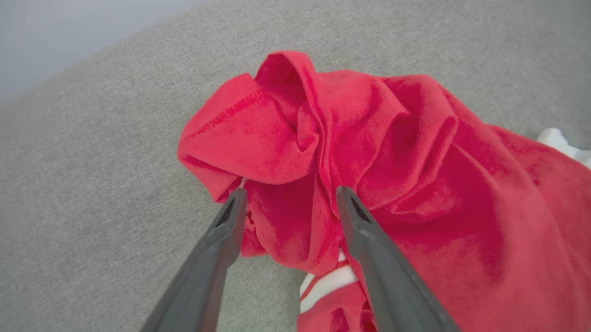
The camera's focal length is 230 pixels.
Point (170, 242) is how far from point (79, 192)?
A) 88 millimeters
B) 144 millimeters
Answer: A)
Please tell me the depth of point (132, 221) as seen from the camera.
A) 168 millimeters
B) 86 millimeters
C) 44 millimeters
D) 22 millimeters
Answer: A)
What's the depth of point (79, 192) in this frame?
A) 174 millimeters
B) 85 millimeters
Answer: A)
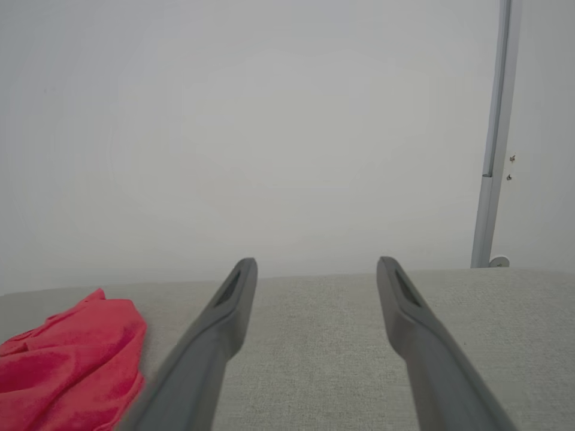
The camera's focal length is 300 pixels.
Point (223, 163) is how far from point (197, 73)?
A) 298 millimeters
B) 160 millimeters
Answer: B)
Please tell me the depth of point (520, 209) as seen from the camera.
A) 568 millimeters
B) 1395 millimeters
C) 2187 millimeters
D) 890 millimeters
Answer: A)
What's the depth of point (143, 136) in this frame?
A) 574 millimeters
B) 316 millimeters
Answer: A)
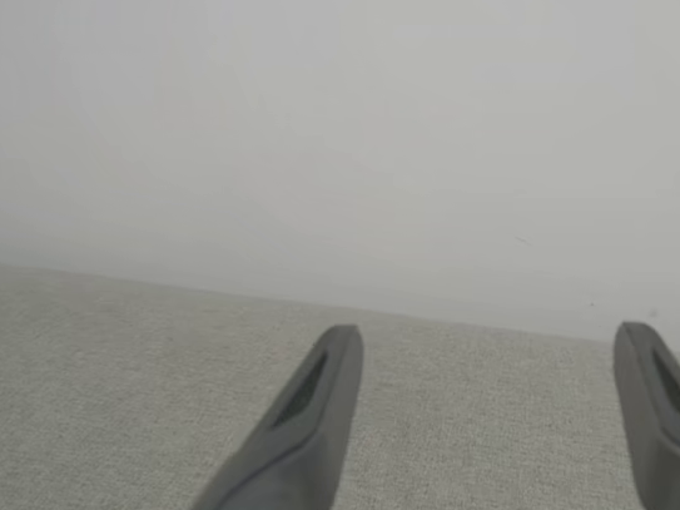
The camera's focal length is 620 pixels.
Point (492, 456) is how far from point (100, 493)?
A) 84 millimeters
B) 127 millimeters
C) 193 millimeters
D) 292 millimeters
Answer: C)
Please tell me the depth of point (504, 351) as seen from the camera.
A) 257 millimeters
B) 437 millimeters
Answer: B)
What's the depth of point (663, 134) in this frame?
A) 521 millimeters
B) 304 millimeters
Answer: A)
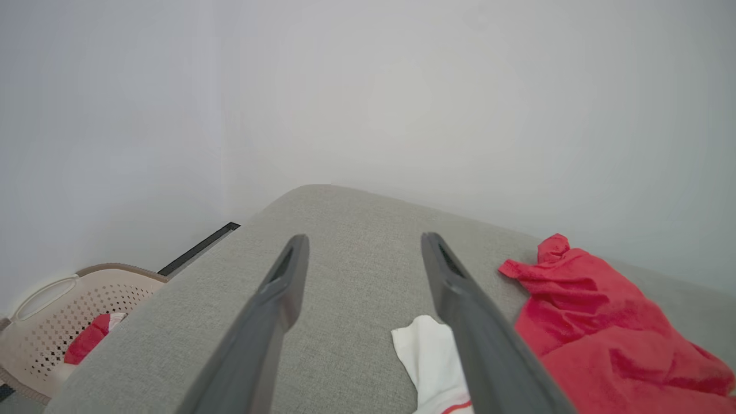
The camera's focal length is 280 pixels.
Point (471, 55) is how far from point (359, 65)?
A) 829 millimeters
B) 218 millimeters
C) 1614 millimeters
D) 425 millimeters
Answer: B)
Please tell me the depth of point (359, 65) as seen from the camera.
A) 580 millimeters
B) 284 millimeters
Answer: A)
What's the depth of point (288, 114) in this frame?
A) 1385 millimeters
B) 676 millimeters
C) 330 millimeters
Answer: B)
